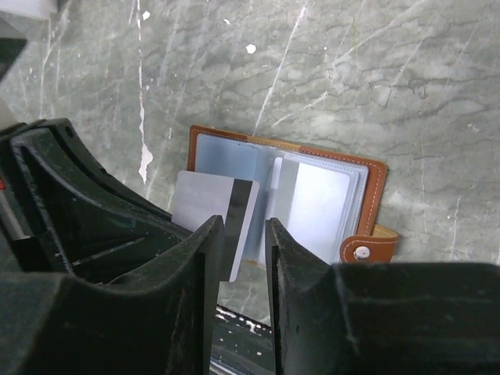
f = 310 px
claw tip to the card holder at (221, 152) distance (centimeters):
10
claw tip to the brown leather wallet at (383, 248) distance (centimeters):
9
